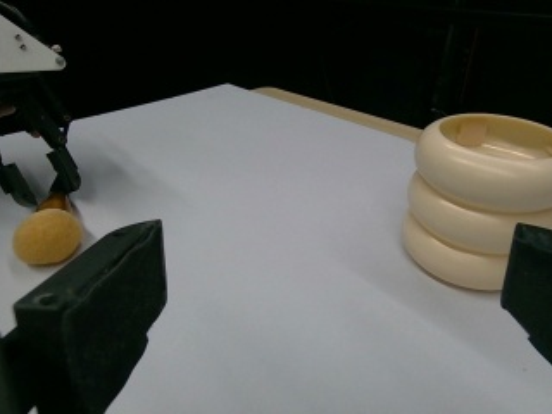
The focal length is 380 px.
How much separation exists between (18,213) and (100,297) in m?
0.368

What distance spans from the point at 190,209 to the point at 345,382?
21.5cm

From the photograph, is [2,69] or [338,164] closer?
[2,69]

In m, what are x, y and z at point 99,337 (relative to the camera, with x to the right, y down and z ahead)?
(-0.029, 0.022, 0.064)

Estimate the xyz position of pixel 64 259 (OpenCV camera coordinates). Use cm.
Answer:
(-16.3, 4.1, 29.9)

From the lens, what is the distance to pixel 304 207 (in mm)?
350

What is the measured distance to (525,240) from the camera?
0.080m

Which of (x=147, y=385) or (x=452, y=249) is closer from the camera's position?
(x=147, y=385)

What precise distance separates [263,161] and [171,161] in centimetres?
10.7

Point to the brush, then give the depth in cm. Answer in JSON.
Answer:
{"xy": [47, 235], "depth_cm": 28.4}

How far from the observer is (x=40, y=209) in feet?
1.080

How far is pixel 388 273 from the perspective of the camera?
26.9cm

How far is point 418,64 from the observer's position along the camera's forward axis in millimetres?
1341

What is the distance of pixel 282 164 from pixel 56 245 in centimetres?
23.5

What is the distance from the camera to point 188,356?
22.1 cm

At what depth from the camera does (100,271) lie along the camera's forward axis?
6.6cm

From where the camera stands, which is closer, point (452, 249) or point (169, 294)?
point (452, 249)

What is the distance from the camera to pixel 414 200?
10.07 inches
